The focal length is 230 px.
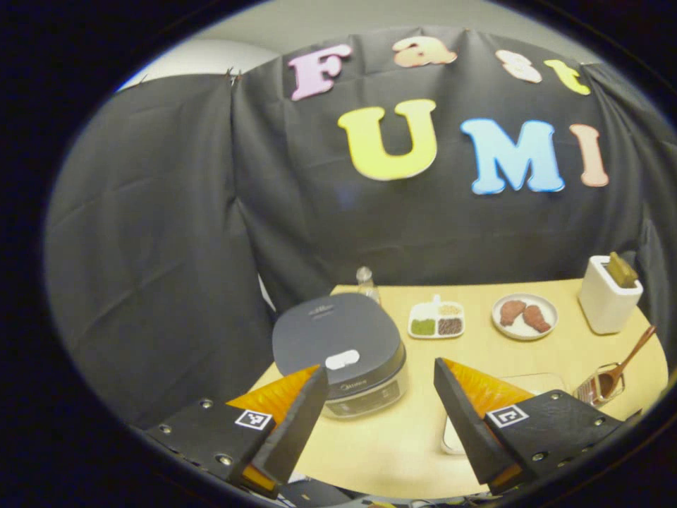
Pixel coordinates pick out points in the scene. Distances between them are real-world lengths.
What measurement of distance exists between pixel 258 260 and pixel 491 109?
1.21 metres

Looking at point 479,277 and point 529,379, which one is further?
point 479,277

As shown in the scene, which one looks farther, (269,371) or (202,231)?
(202,231)

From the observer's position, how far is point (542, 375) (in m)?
0.28

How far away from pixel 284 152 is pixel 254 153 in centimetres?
14.8

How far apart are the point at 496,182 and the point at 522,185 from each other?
106 mm

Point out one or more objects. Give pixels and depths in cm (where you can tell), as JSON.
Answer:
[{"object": "wire chopstick holder", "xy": [587, 389]}, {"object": "grey rice cooker", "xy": [340, 353], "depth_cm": 34.0}, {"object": "wooden spoon", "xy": [626, 360]}]

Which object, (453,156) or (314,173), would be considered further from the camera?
(314,173)

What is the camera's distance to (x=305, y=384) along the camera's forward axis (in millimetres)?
111

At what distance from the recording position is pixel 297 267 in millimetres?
1003

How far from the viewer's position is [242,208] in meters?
0.97

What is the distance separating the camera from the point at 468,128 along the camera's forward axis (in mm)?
561

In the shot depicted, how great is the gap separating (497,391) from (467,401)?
0.062 feet

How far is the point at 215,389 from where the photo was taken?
2.343 ft

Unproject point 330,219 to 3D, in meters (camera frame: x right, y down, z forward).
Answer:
(-0.034, -0.152, 0.858)

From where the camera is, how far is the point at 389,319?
1.303ft

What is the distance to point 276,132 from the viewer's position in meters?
0.81

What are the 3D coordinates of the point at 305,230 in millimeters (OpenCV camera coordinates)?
(-137, -110, 921)
